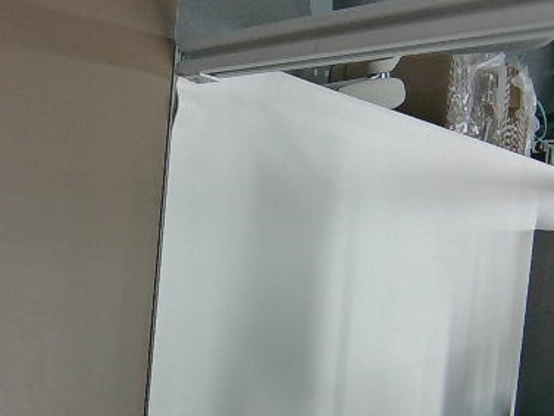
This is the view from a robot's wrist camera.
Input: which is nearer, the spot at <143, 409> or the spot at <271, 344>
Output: Between the spot at <143, 409> and the spot at <271, 344>, the one closer to the camera is the spot at <143, 409>.
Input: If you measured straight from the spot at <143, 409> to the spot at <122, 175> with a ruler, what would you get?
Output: From the spot at <143, 409> to the spot at <122, 175> it is 20.8 cm.
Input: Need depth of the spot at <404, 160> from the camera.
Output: The picture puts the spot at <404, 160> at a depth of 92.4 cm.
